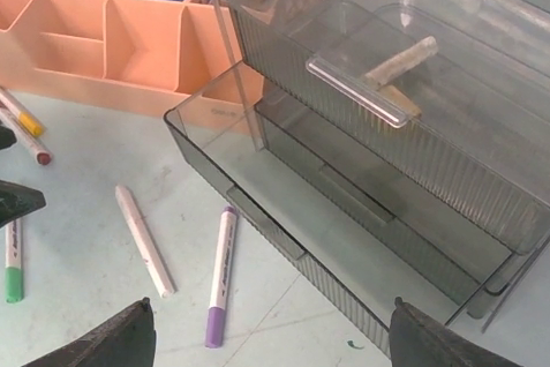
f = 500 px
Does moving the white marker at (123, 197) to the image centre require decreasing its x-coordinate?
no
If the white marker at (123, 197) were knocked straight sideways toward the closer of the photo's left and right edges, which edge would it head for, right or left?
left
